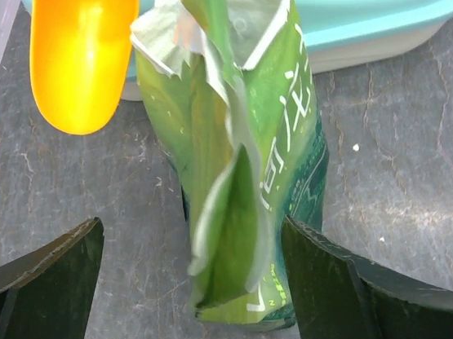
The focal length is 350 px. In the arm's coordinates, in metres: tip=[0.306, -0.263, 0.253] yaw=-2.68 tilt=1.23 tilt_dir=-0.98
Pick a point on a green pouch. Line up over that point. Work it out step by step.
Green pouch: pixel (225, 83)
Spot straight below the gripper: (275, 270)
Gap right in the picture ≈ 0.019 m (measured parallel to the ground, though from here the point appears left of the landing spot)
Gap up in the picture ≈ 0.061 m
Picture right, in the arm's axes = (cos(yaw), sin(yaw)) = (cos(-2.68), sin(-2.68)) = (-0.895, -0.445)
Picture up, in the arm's axes = (-sin(yaw), cos(yaw)) = (0.445, -0.895)
Move = gap right × picture right + gap up × picture up = 0.019 × (-0.895, -0.445) + 0.061 × (0.445, -0.895) = (0.010, -0.063) m
New position = tip + move = (0.306, -0.263) + (0.010, -0.063) = (0.316, -0.326) m
Distance to move = √(0.010² + (-0.063)²) = 0.064 m
Lined up already (within 0.02 m)? 0.064 ≥ 0.02, so no
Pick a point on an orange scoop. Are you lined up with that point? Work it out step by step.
Orange scoop: pixel (83, 15)
Spot straight below the gripper: (275, 270)
Gap right in the picture ≈ -0.070 m
Gap up in the picture ≈ 0.136 m
Picture right, in the arm's axes = (cos(yaw), sin(yaw)) = (cos(-2.68), sin(-2.68)) = (-0.895, -0.445)
Picture up, in the arm's axes = (-sin(yaw), cos(yaw)) = (0.445, -0.895)
Move = gap right × picture right + gap up × picture up = -0.070 × (-0.895, -0.445) + 0.136 × (0.445, -0.895) = (0.123, -0.091) m
New position = tip + move = (0.306, -0.263) + (0.123, -0.091) = (0.429, -0.354) m
Distance to move = √(0.123² + (-0.091)²) = 0.153 m
Lined up (within 0.02 m)? 0.153 ≥ 0.02, so no
